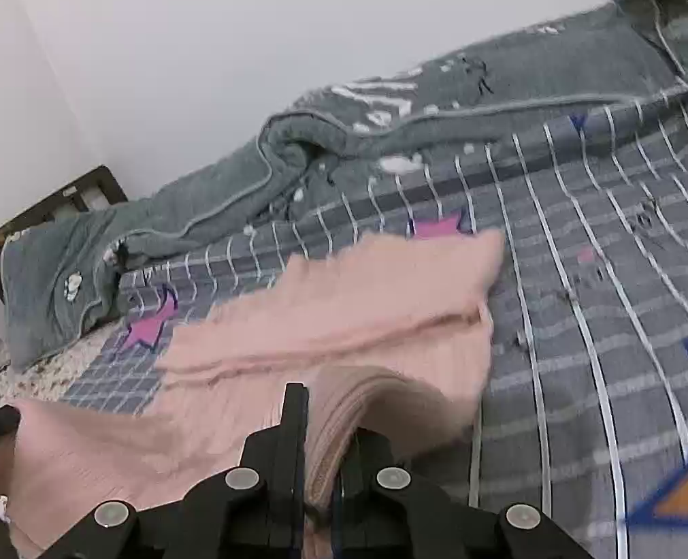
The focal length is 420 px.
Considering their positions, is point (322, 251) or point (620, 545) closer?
point (620, 545)

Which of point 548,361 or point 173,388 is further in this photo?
point 173,388

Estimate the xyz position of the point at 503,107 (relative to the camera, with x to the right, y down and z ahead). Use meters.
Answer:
(0.215, -0.230, 0.502)

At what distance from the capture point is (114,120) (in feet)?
3.776

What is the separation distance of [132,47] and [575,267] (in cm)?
126.0

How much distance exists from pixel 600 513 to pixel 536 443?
0.195 ft

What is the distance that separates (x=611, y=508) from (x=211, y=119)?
118.9 cm

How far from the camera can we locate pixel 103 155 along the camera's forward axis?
48.68 inches

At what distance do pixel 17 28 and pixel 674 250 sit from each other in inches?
70.57

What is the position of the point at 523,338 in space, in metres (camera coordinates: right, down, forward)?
(0.133, 0.043, 0.289)

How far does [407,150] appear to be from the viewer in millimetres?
581

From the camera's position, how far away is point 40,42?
1.033 m

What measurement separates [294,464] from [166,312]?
25.53 inches

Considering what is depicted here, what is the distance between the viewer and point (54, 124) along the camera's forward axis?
3.636ft

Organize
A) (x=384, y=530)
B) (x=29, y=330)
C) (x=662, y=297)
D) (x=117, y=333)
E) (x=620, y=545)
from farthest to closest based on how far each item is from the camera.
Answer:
(x=29, y=330)
(x=117, y=333)
(x=662, y=297)
(x=620, y=545)
(x=384, y=530)

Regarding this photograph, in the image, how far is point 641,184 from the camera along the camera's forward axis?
37.9cm

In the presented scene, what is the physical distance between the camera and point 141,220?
0.818 m

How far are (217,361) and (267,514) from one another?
0.380 meters

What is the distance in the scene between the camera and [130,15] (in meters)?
0.937

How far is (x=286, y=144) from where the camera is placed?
0.648 meters

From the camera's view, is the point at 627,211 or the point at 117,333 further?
the point at 117,333

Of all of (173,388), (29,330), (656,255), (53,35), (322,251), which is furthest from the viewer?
(53,35)

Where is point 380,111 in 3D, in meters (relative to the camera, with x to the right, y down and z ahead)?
(0.064, -0.282, 0.667)
